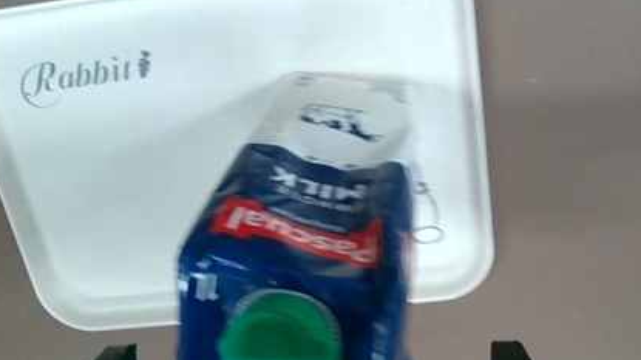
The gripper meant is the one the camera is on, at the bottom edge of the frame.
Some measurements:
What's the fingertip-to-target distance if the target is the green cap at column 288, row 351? 7 millimetres.
